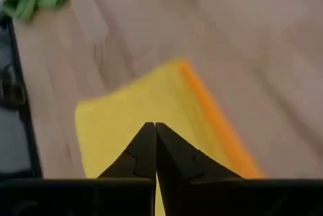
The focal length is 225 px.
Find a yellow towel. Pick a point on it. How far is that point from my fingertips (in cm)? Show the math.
Where the fingertips would meet: pixel (158, 130), depth ≈ 10.9 cm
Yellow towel: pixel (124, 115), depth ≈ 31.0 cm
Forward = object depth - fingertip depth = 31.0 - 10.9 = 20.1 cm
Right of the fingertips ≈ -2.7 cm
Down from the fingertips ≈ 1.4 cm
Distance = √(forward² + right² + down²) = √(20.1² + (-2.7)² + 1.4²) = 20.3 cm
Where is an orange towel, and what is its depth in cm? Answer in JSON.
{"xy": [215, 120], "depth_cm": 26.4}
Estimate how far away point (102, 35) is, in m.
0.386
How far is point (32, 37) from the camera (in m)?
0.464
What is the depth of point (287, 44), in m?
0.263
